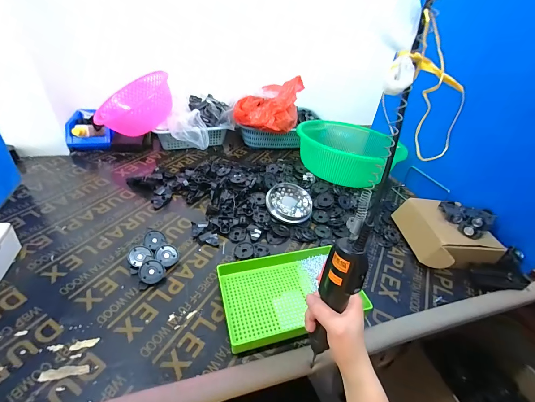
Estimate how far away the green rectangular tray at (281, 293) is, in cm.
48.3
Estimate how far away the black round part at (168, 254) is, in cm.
52.1
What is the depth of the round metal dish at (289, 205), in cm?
68.5
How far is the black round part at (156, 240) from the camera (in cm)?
54.8
